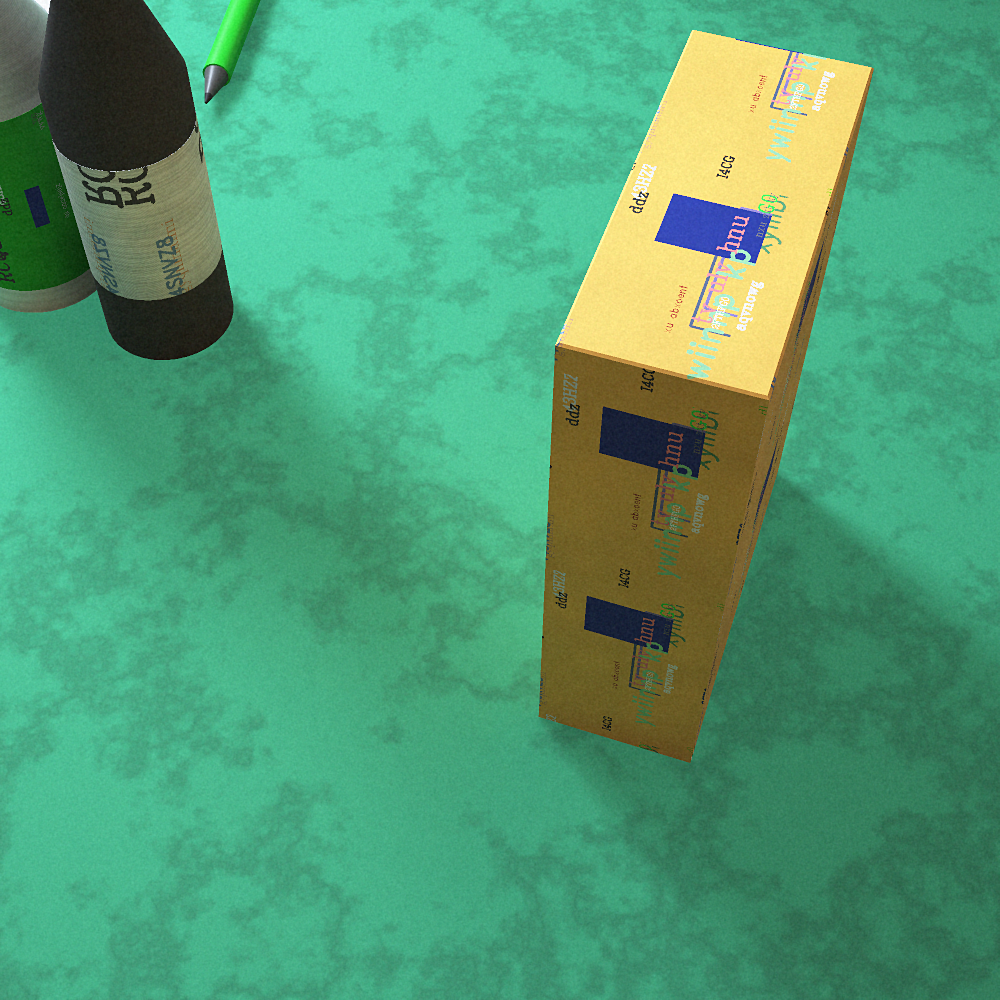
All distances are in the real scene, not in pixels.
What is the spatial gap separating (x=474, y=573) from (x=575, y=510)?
163 mm

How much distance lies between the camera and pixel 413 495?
67.6cm

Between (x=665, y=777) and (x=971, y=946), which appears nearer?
(x=971, y=946)

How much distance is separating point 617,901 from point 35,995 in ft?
0.69

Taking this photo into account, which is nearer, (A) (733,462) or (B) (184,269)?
(A) (733,462)

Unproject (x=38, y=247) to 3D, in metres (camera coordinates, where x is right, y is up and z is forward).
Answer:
(-0.211, 0.115, 0.709)

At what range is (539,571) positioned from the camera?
652 mm

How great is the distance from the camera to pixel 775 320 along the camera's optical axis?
44.1cm

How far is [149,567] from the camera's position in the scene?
653 mm

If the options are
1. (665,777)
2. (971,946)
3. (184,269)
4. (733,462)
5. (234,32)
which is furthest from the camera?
(234,32)

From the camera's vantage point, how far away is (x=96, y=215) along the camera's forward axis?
65.3 cm

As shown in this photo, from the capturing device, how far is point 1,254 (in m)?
0.71

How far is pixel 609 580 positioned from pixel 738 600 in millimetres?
131

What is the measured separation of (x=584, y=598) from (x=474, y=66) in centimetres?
42.0

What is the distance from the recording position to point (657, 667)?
552 millimetres

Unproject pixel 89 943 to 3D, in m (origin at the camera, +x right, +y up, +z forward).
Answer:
(-0.147, -0.159, 0.556)

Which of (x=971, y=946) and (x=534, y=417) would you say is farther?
(x=534, y=417)

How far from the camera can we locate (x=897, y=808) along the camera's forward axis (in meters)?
0.59

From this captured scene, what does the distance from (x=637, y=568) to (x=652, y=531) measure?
0.074ft

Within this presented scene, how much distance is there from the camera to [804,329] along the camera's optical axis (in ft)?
1.76

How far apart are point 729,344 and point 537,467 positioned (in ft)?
0.84

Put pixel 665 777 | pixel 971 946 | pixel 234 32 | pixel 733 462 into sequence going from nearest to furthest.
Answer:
pixel 733 462
pixel 971 946
pixel 665 777
pixel 234 32

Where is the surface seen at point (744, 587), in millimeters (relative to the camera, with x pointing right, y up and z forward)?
(102, -37, 648)
